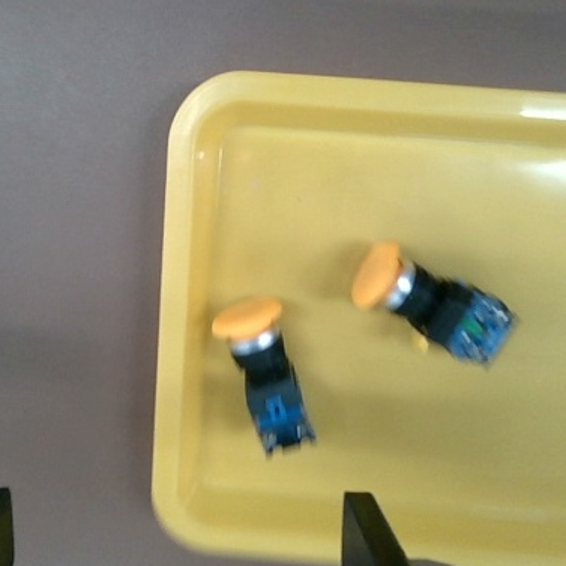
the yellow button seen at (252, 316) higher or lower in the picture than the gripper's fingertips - Higher
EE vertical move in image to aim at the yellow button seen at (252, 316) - Up
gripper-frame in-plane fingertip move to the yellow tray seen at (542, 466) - 0.205m right, 0.064m down
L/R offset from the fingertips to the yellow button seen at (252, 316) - 0.029m right
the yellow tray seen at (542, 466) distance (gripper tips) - 0.276m
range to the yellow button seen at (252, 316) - 0.311m
